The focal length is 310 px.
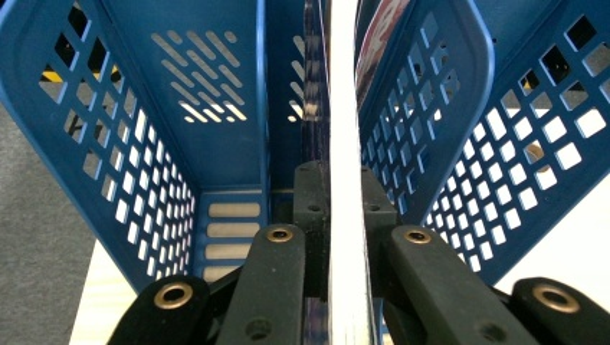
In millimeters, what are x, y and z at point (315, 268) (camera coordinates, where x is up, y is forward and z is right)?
(-25, 83, 3)

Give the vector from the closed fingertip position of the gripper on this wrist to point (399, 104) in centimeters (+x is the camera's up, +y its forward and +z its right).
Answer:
(5.0, 8.0, 4.9)

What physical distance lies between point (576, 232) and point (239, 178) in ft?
1.361

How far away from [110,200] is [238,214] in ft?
0.655

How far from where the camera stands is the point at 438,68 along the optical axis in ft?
0.492

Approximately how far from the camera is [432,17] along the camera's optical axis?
15.5 centimetres

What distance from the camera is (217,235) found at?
0.348 metres

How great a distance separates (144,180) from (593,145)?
0.261m

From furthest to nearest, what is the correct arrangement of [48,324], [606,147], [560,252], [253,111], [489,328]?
[48,324]
[560,252]
[253,111]
[606,147]
[489,328]

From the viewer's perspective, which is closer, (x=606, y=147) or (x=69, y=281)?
(x=606, y=147)

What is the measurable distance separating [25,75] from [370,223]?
127 mm

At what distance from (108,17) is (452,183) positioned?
0.941 feet

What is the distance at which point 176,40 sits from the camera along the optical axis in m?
0.184

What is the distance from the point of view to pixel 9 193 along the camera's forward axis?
0.988m

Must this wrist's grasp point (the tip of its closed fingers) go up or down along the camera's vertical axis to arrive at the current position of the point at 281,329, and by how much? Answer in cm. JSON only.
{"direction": "down", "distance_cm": 1.7}

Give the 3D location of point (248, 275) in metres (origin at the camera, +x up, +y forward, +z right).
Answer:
(-0.020, 0.061, -0.011)

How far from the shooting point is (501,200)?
223 mm

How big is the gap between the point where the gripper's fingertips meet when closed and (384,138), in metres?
0.122

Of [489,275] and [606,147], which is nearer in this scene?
[606,147]

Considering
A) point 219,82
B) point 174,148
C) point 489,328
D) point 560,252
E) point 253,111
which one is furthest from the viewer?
point 560,252

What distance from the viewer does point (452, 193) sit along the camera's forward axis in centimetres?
28.3

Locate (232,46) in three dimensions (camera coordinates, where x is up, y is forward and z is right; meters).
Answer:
(0.078, 0.191, -0.045)

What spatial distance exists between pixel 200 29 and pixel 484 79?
0.150 m

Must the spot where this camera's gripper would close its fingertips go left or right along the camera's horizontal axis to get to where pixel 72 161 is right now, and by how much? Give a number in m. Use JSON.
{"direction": "left", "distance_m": 0.109}

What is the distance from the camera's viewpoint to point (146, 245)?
8.32 inches

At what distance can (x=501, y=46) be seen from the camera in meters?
0.199
